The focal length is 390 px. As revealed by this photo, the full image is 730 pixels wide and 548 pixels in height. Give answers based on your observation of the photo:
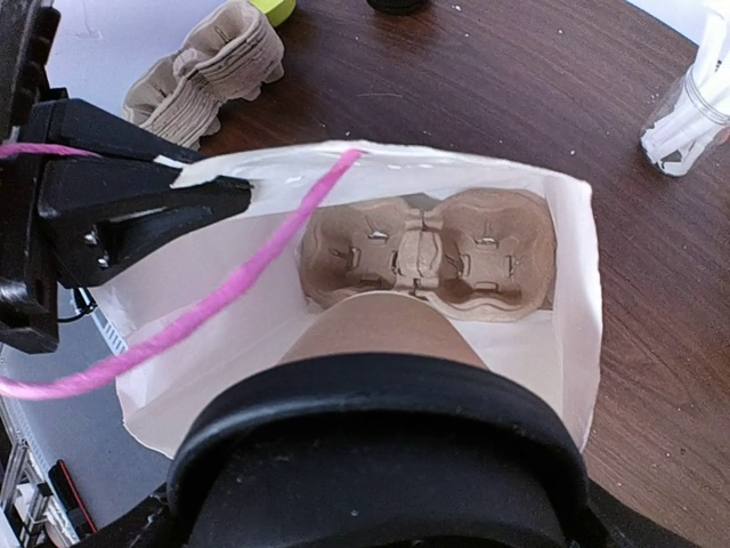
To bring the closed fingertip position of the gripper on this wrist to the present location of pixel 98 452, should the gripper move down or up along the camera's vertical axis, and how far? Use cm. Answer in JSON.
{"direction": "down", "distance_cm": 22.8}

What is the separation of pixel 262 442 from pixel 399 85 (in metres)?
0.445

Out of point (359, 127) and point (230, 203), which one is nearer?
point (230, 203)

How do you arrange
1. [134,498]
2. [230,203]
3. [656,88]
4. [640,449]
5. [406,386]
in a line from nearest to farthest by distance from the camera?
1. [406,386]
2. [230,203]
3. [640,449]
4. [656,88]
5. [134,498]

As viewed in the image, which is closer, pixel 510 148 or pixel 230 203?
pixel 230 203

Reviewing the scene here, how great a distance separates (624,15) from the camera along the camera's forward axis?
1.197 ft

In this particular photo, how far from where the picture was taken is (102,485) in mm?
445

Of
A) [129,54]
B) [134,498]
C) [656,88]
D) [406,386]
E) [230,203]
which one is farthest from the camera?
[129,54]

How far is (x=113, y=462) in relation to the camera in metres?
0.444

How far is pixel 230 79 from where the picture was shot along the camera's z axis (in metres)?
0.399

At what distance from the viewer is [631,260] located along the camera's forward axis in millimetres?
328

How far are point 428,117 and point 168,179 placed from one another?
0.351 m

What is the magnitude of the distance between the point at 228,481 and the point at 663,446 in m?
0.421

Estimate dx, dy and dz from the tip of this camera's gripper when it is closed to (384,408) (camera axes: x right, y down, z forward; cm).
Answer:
(0.0, -3.5, -4.0)

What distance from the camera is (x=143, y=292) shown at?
0.164 meters

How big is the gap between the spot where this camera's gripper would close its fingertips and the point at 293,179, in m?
0.109

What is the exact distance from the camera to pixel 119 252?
5.14 inches

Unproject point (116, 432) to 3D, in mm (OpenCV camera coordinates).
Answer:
(-370, 235, 448)

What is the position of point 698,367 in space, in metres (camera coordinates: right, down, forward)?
(0.337, 0.099, 0.289)

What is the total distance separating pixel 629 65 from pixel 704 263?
252mm

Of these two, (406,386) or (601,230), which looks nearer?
(406,386)

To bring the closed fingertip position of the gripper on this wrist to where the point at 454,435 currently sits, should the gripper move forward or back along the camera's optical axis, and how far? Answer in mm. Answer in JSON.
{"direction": "back", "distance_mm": 37}

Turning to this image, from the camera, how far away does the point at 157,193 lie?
0.110 metres

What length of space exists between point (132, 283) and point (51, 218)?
7.8 centimetres

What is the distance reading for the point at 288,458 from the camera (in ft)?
0.173

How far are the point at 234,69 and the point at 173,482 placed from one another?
0.439 metres

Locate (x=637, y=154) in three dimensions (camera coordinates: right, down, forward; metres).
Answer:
(0.291, -0.127, 0.341)
